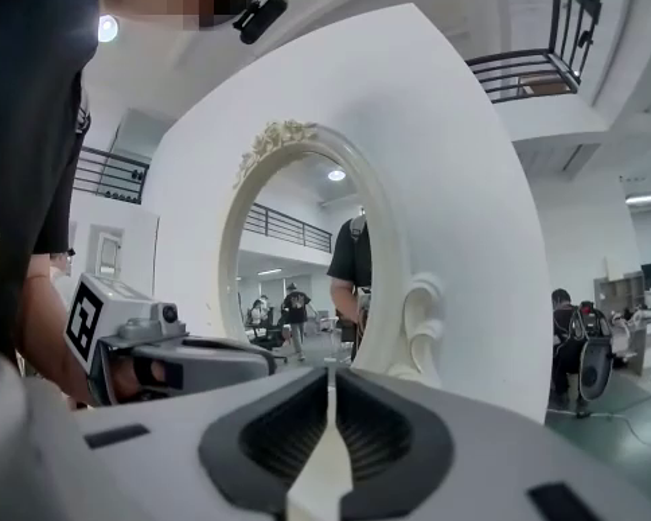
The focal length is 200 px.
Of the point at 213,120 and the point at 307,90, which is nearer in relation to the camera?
the point at 307,90

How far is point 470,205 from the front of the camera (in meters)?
0.25

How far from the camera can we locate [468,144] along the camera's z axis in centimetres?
26.2

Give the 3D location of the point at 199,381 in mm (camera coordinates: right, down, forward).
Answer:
(-86, 80, 114)

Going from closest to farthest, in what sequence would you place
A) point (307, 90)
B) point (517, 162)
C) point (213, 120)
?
1. point (517, 162)
2. point (307, 90)
3. point (213, 120)

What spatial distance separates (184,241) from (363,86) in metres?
0.81

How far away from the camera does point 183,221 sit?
788mm

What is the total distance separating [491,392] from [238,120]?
1039 millimetres

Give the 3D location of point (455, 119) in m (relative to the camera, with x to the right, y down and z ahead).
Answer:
(0.221, -0.251, 0.276)

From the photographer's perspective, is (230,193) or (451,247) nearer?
(451,247)

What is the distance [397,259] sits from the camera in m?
0.28

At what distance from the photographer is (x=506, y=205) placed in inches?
8.94

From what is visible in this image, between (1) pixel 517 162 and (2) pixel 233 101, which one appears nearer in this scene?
(1) pixel 517 162

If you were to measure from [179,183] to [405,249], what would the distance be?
1148 mm

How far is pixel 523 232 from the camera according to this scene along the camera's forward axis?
0.21 metres

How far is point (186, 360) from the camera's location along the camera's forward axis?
0.362ft

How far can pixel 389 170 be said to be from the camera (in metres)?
0.32

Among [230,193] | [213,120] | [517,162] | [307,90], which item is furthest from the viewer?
[213,120]

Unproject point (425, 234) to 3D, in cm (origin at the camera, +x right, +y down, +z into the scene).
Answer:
(14.6, -3.9, 27.7)

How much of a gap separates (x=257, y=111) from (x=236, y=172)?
248mm

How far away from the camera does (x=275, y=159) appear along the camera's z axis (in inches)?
20.02

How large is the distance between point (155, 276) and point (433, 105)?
130.6 cm

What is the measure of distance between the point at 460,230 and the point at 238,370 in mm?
309
